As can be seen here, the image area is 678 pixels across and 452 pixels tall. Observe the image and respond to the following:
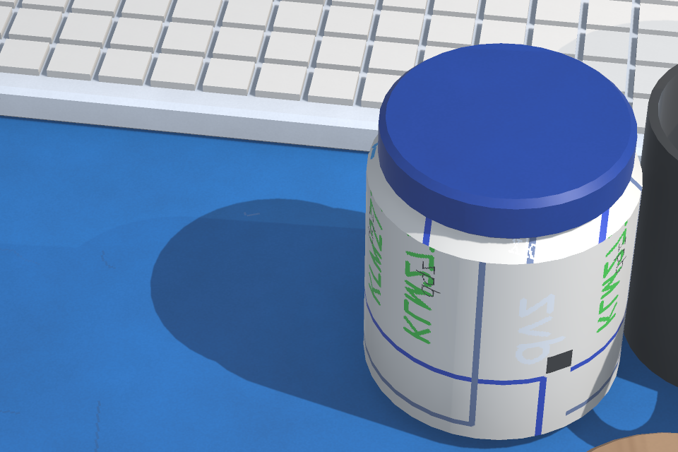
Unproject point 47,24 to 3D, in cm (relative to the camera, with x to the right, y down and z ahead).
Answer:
(-10.7, -7.4, 79.9)

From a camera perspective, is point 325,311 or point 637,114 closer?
point 325,311

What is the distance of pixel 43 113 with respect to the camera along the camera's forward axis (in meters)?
0.78

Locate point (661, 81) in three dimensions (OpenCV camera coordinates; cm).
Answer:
(9.8, -4.4, 66.2)

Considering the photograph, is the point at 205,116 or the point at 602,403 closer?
the point at 602,403

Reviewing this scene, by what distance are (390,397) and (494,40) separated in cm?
17.4

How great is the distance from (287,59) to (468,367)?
0.600ft

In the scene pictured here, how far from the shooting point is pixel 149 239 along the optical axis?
29.05 inches

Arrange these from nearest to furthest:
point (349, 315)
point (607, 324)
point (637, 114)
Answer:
point (607, 324)
point (349, 315)
point (637, 114)

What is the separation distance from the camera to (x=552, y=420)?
662 mm

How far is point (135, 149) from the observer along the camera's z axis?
0.77 m

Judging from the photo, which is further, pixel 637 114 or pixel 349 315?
pixel 637 114

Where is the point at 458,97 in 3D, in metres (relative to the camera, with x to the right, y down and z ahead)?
(0.035, -0.038, 0.637)

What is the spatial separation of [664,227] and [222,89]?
0.19 meters

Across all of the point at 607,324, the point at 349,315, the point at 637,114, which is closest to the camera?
the point at 607,324

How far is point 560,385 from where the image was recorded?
652 millimetres

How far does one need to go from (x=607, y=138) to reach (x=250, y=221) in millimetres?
164

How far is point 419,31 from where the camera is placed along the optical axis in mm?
797

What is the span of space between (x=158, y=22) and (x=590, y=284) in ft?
0.78

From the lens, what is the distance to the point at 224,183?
0.76 metres

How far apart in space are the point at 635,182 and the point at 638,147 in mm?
119

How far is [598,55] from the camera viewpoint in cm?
78.6

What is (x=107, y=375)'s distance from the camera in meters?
0.69
